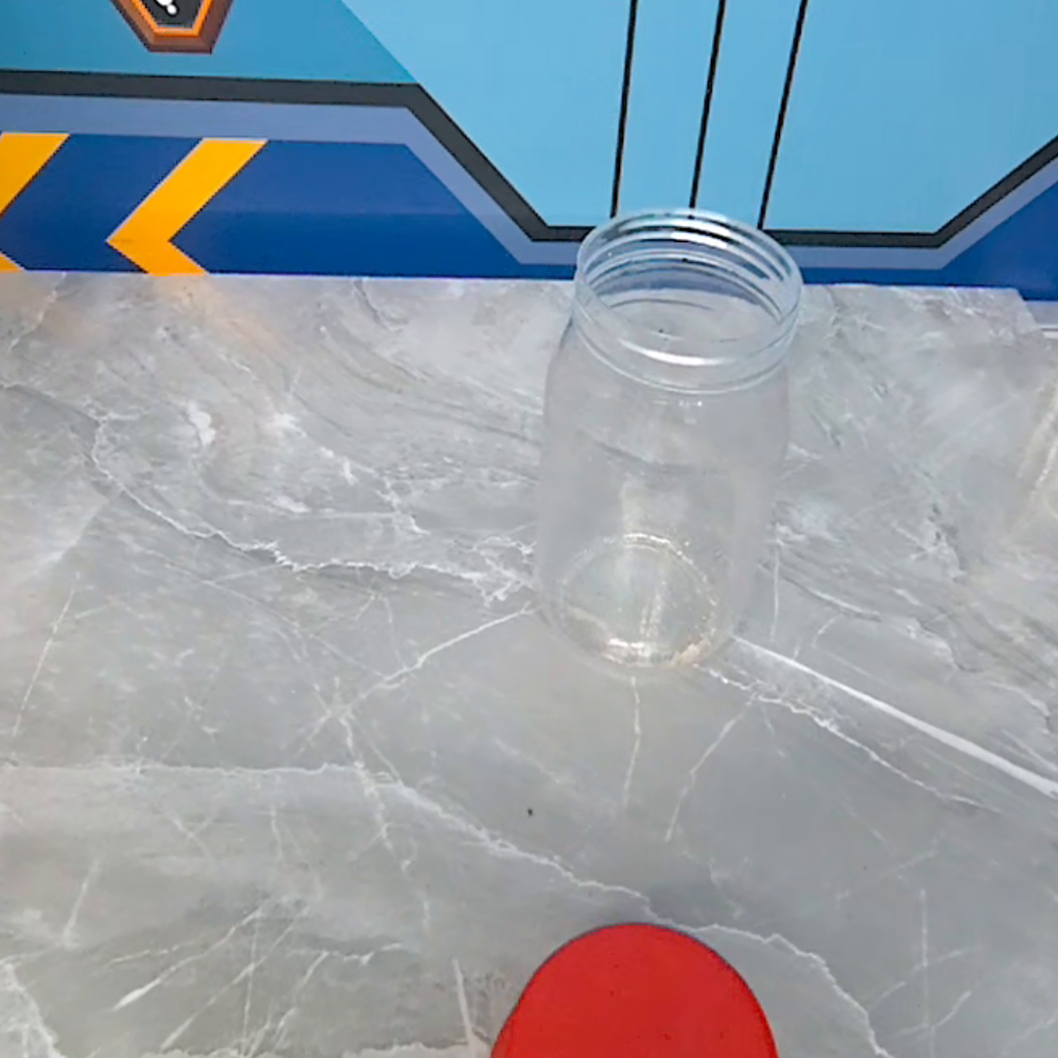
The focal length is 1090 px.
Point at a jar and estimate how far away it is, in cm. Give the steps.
Location: (661, 462)
Endpoints: (643, 664), (687, 211)
Apparent size = sqrt((687 - 643)**2 + (664 - 211)**2) = 455 px
Physical size ~ 13.8 cm
Distance from the camera = focal length * physical size / apparent size = 1090 * 13.8 / 455 = 33.1 cm
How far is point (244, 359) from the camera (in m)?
0.457
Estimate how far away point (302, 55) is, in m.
0.455
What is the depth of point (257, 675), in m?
0.352
